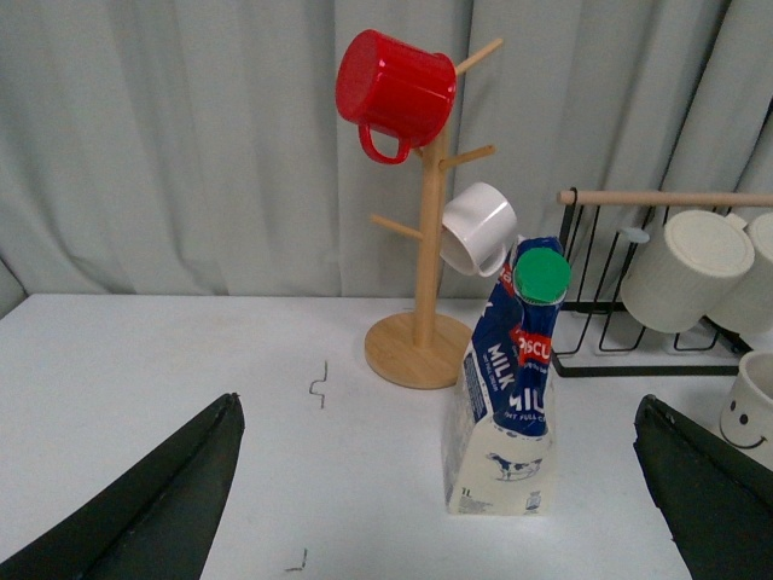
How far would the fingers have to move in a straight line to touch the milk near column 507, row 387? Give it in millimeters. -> About 223 millimeters
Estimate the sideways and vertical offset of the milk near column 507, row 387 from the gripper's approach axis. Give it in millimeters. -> Right by 69 millimeters, down by 136 millimeters
